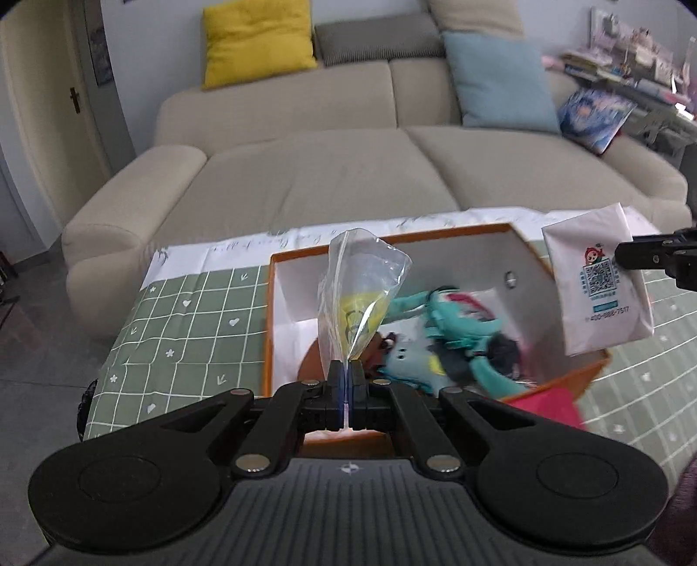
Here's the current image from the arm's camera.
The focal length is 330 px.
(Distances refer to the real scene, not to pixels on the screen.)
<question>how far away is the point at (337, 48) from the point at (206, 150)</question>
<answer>0.613 m</answer>
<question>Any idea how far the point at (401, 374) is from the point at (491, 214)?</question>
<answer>0.416 m</answer>
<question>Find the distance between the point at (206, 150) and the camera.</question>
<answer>1.048 m</answer>
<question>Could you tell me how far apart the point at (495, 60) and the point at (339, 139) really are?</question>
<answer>0.674 m</answer>
